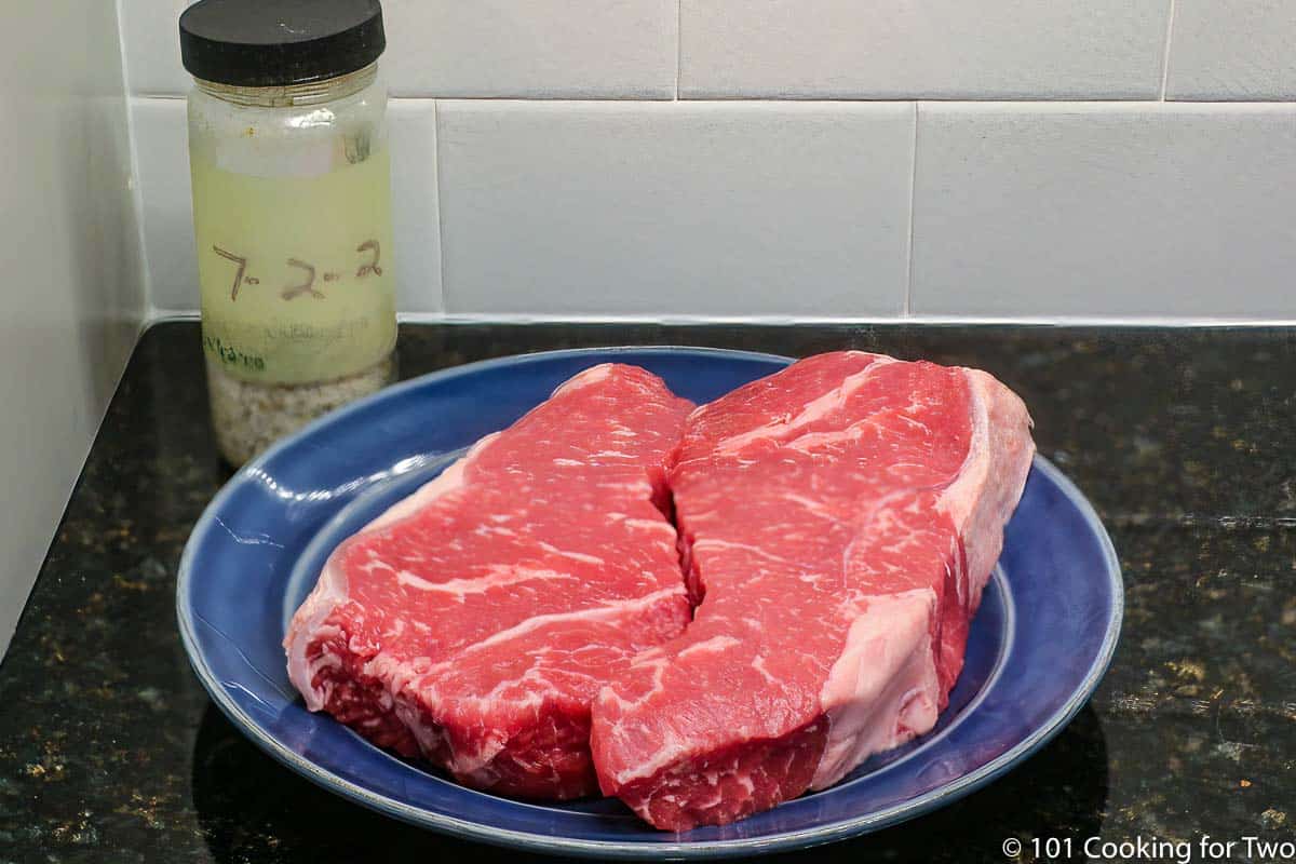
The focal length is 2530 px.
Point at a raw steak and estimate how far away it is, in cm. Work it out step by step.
Position in the image: (817, 580)
Edge pixels: (657, 825), (953, 370)
Apparent size = √((953 − 657)² + (825 − 370)²) = 543 px
Actual size ≈ 15.5 cm
Depth = focal length × actual size ÷ apparent size = 2530 × 15.5 ÷ 543 = 72.2 cm
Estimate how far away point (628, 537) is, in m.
0.750
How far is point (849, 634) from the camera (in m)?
0.697
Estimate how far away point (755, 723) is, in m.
0.675
